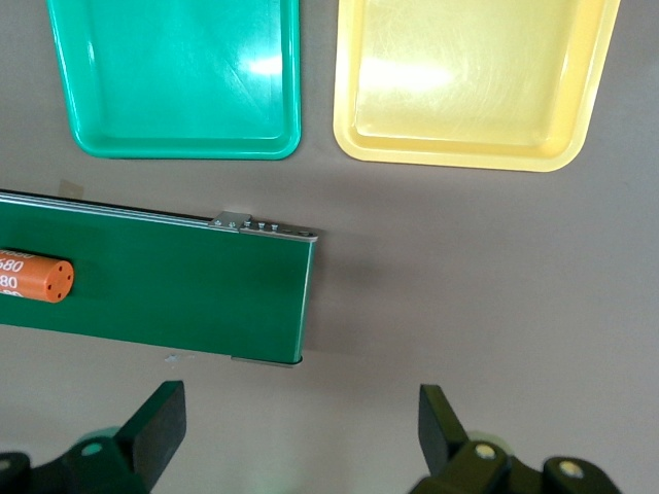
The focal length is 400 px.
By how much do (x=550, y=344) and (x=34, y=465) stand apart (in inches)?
31.10

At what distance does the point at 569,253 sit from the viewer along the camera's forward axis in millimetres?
484

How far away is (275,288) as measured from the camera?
438 mm

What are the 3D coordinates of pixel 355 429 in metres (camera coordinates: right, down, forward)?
(0.034, 0.264, 0.578)

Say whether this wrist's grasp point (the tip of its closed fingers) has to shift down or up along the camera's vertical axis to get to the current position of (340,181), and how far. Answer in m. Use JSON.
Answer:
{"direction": "up", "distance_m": 0.138}

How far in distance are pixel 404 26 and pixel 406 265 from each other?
0.872ft

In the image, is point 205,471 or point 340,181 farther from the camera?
point 205,471

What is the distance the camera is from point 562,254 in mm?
484

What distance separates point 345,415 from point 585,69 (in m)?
0.513

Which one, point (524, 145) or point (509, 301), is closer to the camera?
point (524, 145)

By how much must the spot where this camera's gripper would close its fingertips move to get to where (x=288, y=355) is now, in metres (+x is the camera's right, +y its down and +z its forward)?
(-0.040, 0.065, 0.300)

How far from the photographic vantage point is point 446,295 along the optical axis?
1.661ft

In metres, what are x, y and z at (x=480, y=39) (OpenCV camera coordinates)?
(0.154, -0.218, 0.412)

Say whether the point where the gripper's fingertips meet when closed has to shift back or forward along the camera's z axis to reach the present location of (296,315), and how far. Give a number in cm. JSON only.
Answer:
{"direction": "forward", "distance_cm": 28.4}

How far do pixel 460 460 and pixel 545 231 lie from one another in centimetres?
44.2

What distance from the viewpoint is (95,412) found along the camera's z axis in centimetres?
58.4

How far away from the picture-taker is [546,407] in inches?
21.81

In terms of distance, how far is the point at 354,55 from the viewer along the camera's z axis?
41.1 cm

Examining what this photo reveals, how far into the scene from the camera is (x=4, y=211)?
16.51 inches

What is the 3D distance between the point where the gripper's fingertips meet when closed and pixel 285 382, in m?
0.416

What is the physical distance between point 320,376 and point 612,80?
493mm

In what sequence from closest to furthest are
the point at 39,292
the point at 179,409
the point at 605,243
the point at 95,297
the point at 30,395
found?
1. the point at 179,409
2. the point at 39,292
3. the point at 95,297
4. the point at 605,243
5. the point at 30,395

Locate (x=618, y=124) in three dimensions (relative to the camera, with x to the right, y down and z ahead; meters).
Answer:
(0.316, -0.138, 0.436)

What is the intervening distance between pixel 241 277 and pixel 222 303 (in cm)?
3.9

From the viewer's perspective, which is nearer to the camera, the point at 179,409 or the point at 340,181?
the point at 179,409

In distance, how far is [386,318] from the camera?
1.703ft

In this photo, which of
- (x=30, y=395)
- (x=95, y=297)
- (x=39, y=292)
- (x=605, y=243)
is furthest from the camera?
(x=30, y=395)
